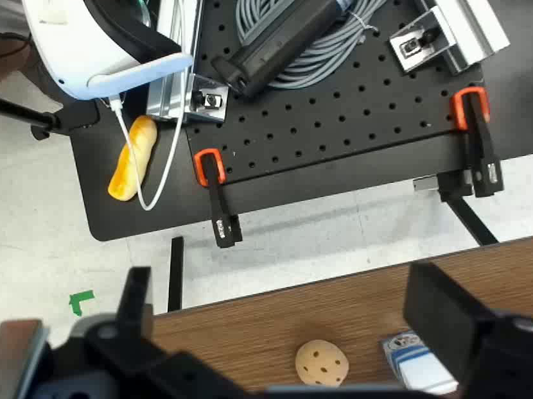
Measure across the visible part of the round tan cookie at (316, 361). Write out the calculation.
Real size ~ 5.9 cm
Endpoints: (295, 360), (349, 365)
Size in the image = sqrt((349 - 295)**2 + (365 - 360)**2) = 54 px
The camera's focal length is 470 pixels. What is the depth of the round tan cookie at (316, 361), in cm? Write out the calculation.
Distance from the camera = focal length * real size / size in the image = 470 * 5.9 / 54 = 51.4 cm
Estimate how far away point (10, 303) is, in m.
1.410
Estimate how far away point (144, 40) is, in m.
0.393
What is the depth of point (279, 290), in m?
0.549
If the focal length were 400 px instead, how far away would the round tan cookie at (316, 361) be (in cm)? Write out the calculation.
Distance from the camera = focal length * real size / size in the image = 400 * 5.9 / 54 = 43.7 cm
